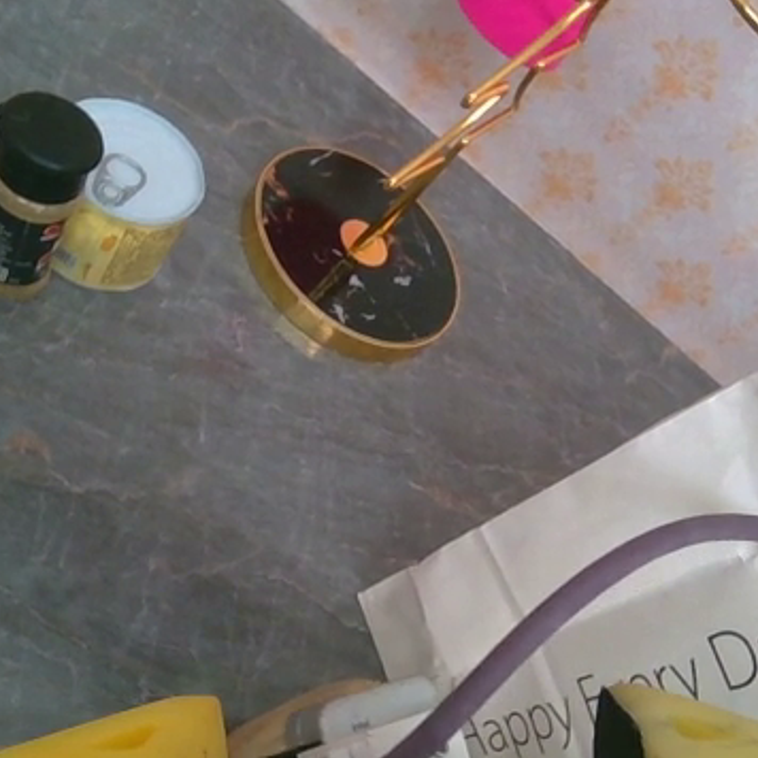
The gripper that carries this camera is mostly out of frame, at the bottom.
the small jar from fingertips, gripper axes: left by 0.14 m, up by 0.03 m, forward by 0.27 m
